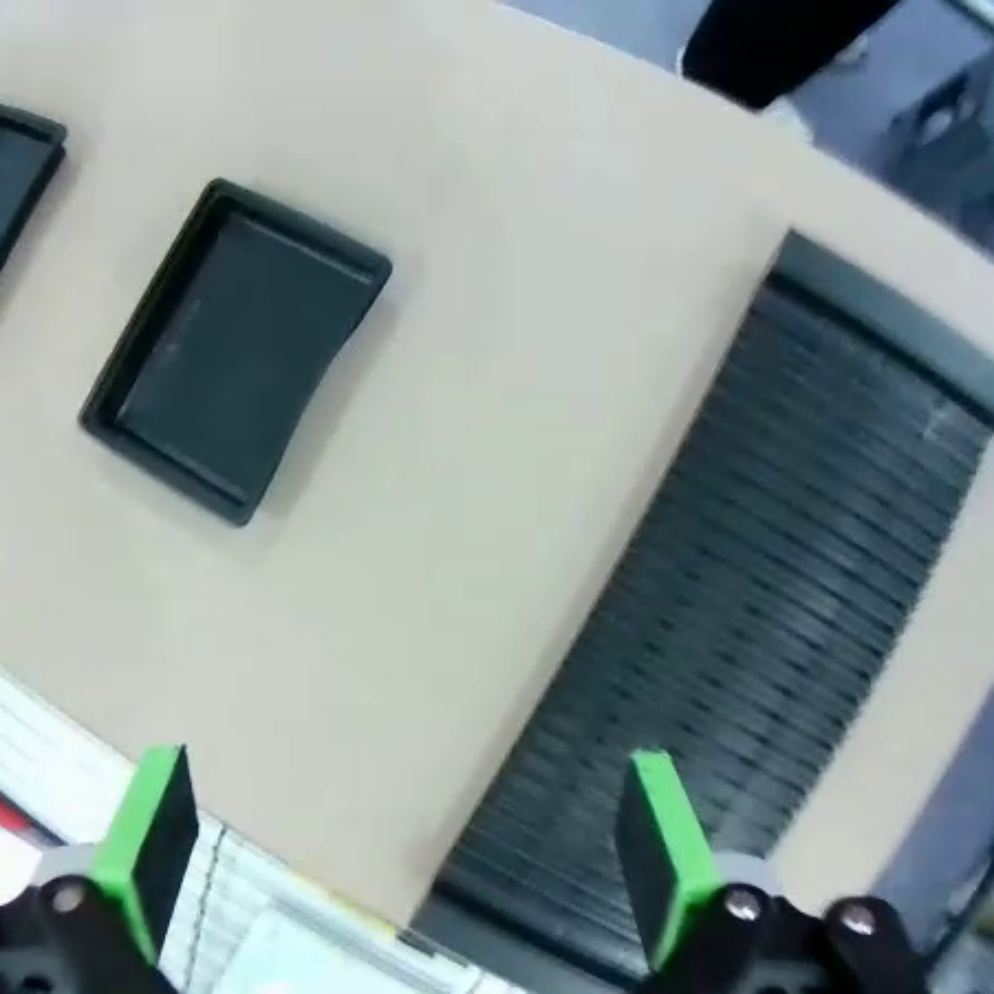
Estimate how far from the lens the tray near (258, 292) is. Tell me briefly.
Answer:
Close to 19.3 in.
